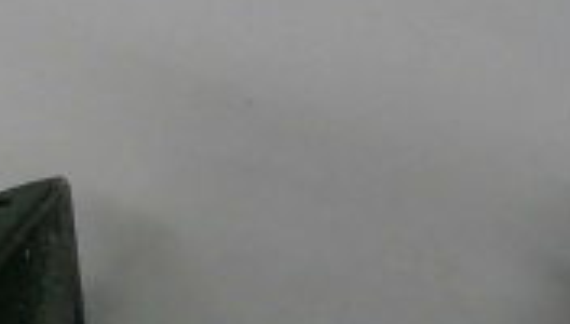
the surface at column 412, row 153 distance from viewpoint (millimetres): 124
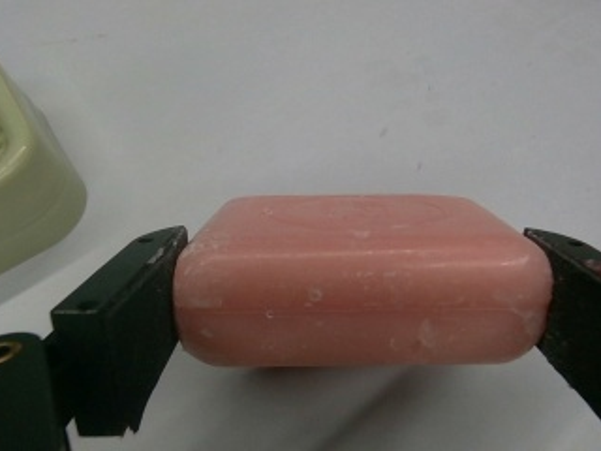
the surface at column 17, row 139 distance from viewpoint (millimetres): 129
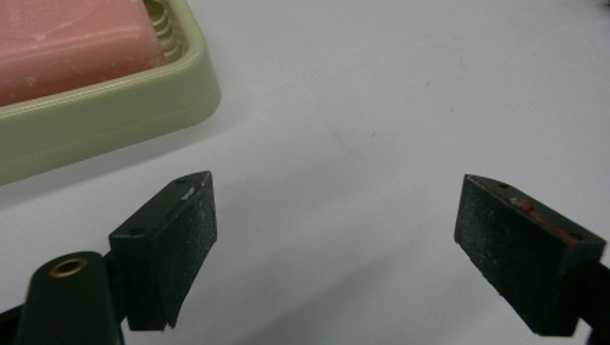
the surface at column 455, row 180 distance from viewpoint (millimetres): 154
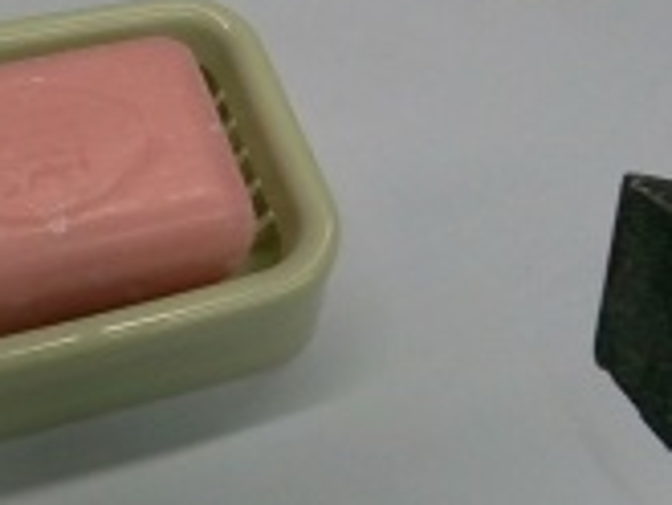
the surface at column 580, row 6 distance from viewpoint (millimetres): 281
